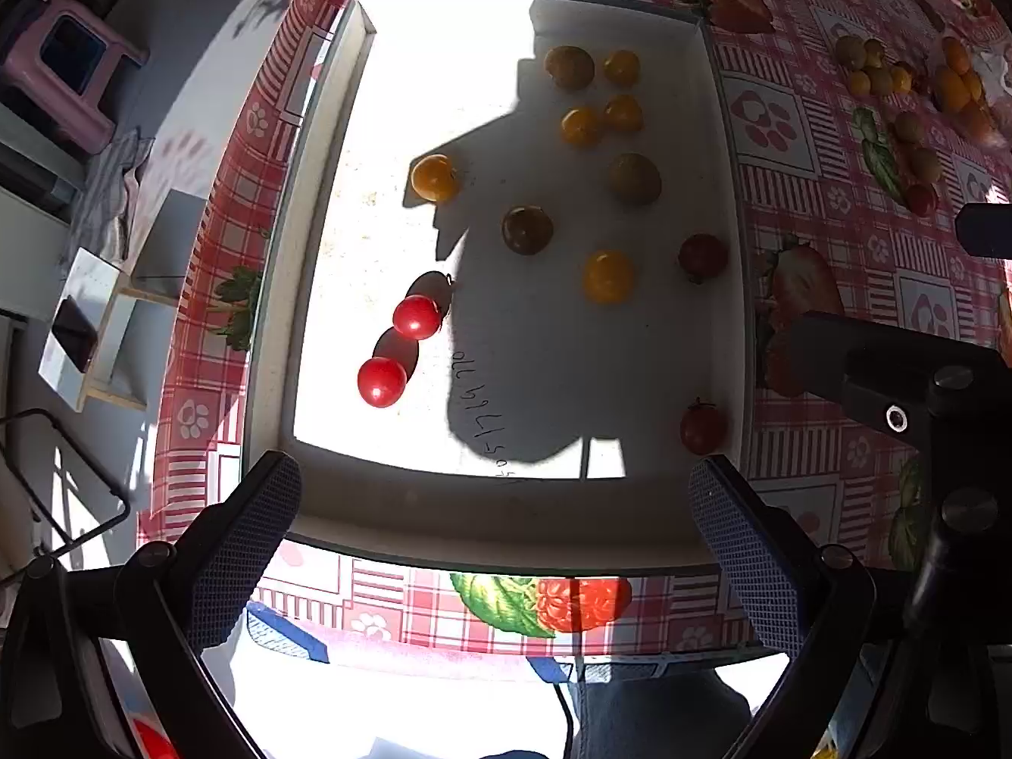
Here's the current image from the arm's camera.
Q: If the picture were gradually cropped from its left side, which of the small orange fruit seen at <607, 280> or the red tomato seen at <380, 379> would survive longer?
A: the small orange fruit
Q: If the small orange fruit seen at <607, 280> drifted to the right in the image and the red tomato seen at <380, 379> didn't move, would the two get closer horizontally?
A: no
